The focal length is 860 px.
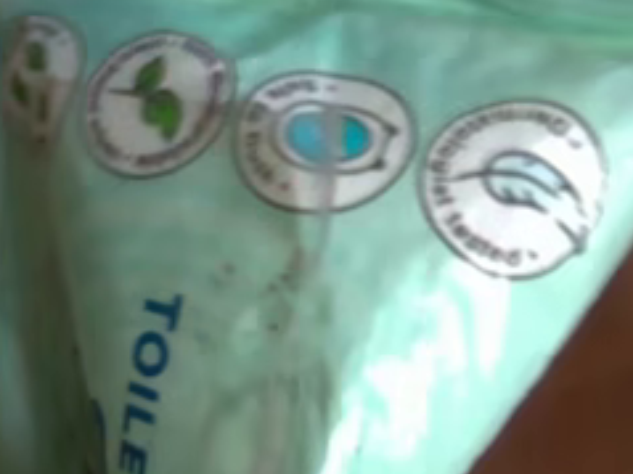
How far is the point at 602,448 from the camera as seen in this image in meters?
0.91

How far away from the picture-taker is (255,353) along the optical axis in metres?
0.09

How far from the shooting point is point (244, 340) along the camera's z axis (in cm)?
9.0

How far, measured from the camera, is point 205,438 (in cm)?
8.5

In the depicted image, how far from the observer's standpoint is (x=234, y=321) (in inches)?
3.58

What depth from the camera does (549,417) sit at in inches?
35.06

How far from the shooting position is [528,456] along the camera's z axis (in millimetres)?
841

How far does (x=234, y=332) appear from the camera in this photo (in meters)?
0.09

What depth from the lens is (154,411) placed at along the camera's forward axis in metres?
0.09
